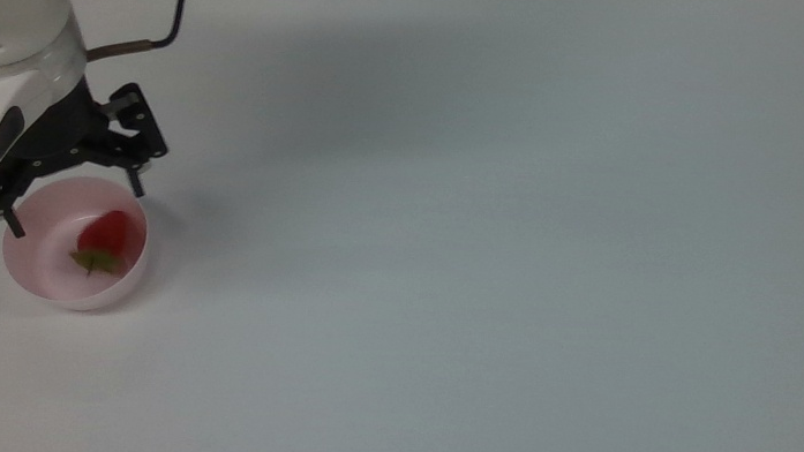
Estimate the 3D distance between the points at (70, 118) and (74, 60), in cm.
4.9
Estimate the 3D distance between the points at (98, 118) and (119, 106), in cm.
1.9
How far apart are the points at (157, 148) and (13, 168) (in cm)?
10.1
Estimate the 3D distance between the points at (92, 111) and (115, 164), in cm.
6.4
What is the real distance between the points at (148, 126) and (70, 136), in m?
0.073
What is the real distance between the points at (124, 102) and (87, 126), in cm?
4.8
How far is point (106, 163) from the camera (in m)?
0.742
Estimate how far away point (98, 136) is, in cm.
72.1
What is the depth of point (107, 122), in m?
0.718
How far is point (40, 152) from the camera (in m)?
0.669
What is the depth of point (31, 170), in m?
0.704
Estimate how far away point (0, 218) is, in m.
0.751
